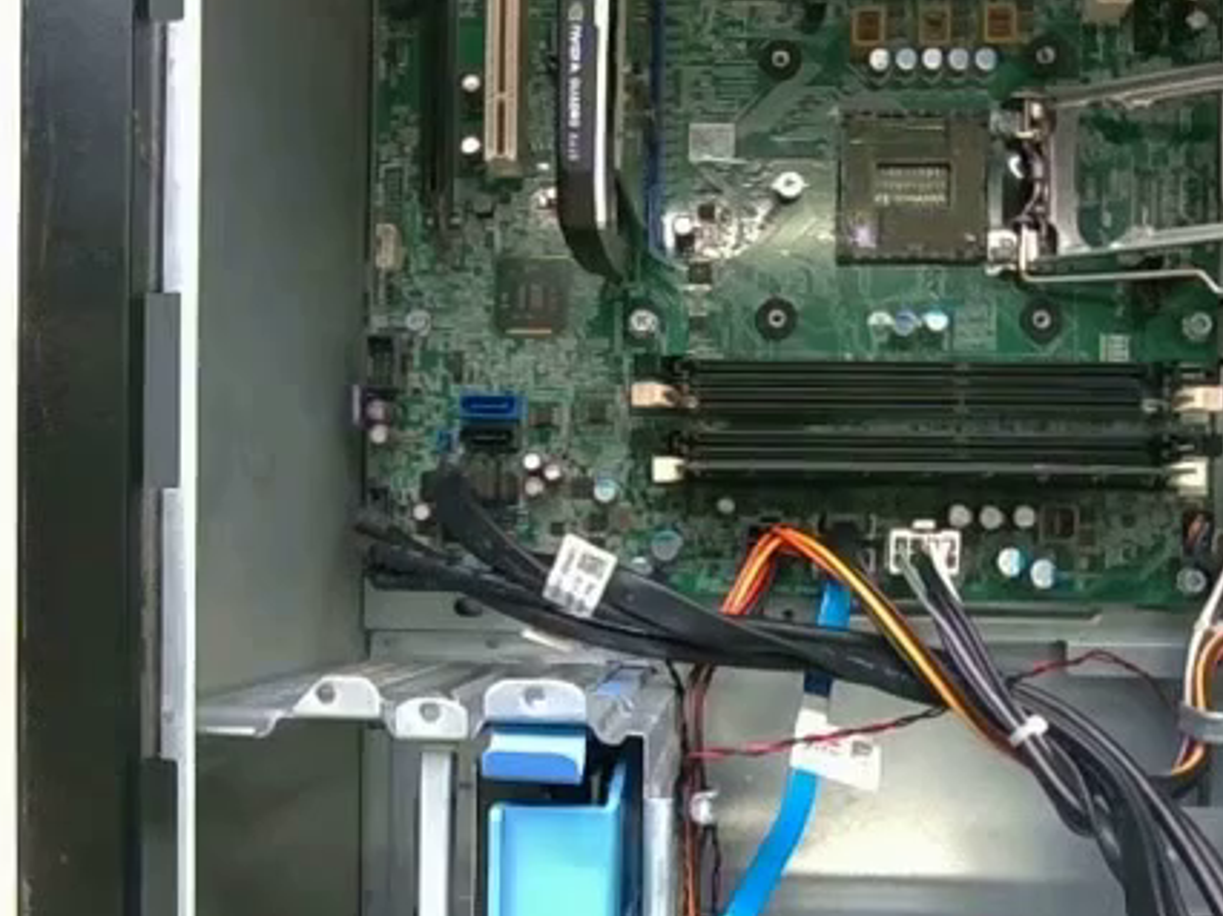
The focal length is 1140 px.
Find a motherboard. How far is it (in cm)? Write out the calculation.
Position in the image: (744, 251)
Endpoints: (371, 221), (1214, 246)
Span in pixels = √((1214 − 371)² + (246 − 221)²) = 843 px
True span ≈ 23.6 cm
Distance from the camera = focal length × true span / span in pixels = 1140 × 23.6 / 843 = 31.9 cm
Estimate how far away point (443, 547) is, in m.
0.326
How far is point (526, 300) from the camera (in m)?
0.332
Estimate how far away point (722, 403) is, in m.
0.322
